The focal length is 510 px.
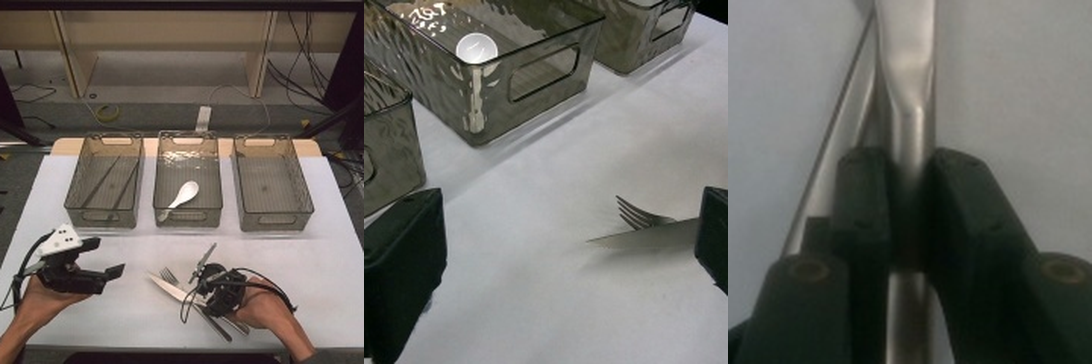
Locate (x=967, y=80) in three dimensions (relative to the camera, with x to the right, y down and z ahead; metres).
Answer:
(0.012, -0.022, 0.109)

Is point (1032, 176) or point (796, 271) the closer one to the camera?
point (796, 271)

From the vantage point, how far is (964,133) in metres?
0.110

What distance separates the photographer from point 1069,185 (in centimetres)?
11.2

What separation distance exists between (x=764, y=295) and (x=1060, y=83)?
78 millimetres

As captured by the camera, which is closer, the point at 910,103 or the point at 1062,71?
the point at 910,103

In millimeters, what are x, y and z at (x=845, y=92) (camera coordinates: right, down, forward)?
(-13, -19, 104)

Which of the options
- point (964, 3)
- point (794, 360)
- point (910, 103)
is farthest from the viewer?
point (964, 3)

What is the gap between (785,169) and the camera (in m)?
0.110

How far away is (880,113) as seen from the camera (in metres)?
0.090

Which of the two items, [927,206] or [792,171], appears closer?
[927,206]

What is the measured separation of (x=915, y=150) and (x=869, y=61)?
0.024 meters

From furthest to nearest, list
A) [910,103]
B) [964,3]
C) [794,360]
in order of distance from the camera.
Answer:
1. [964,3]
2. [910,103]
3. [794,360]

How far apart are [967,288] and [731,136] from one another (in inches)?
2.54

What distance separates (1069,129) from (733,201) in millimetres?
75

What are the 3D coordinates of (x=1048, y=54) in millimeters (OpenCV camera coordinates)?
(29, -27, 109)

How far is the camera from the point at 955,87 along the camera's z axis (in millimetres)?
109

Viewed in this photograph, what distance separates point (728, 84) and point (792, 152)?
20 mm

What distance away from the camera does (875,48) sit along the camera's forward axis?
94 mm

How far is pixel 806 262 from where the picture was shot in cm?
6.7

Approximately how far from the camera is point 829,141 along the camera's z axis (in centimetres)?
10.4

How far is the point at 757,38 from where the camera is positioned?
107 millimetres

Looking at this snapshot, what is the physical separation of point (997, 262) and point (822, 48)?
0.062 m
